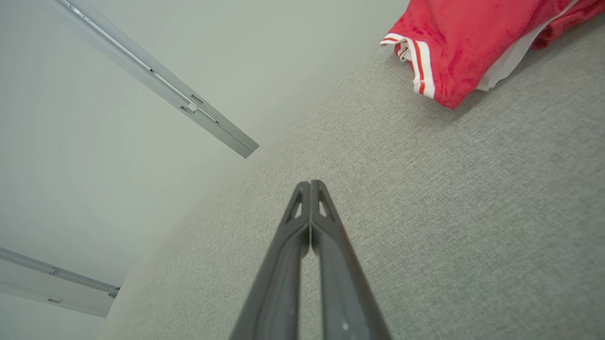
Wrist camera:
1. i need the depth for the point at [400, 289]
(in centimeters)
Looks like 14.8 centimetres.
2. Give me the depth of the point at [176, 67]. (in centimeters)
Its depth is about 62.6 centimetres.
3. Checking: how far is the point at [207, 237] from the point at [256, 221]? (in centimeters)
Roughly 11.7 centimetres.
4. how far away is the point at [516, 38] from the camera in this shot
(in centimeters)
It's about 15.3 centimetres away.
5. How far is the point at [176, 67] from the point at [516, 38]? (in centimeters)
Roughly 70.4 centimetres.
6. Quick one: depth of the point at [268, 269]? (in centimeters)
The depth is 6.5 centimetres.
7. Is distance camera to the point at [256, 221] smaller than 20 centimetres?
no
